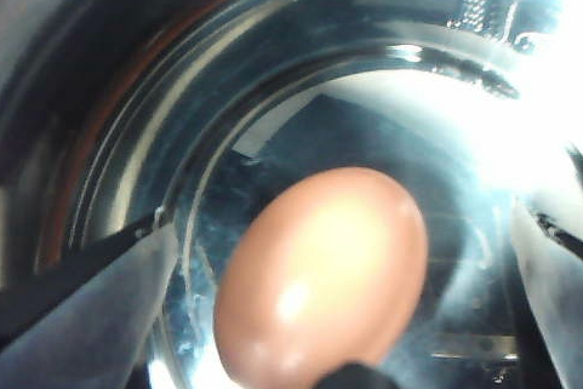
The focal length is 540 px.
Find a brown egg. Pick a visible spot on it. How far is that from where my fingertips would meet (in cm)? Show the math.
Where the fingertips would meet: at (346, 223), depth ~ 13.4 cm
Brown egg: at (321, 282), depth ~ 11.0 cm
Ahead = object depth - fingertip depth = 11.0 - 13.4 = -2.4 cm
Right of the fingertips ~ -0.5 cm
Down from the fingertips ~ 0.7 cm
Straight-line distance = sqrt(ahead**2 + right**2 + down**2) = sqrt((-2.4)**2 + (-0.5)**2 + 0.7**2) = 2.5 cm
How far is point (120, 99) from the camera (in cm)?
15.2
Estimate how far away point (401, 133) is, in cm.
17.9
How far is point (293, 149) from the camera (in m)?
0.182
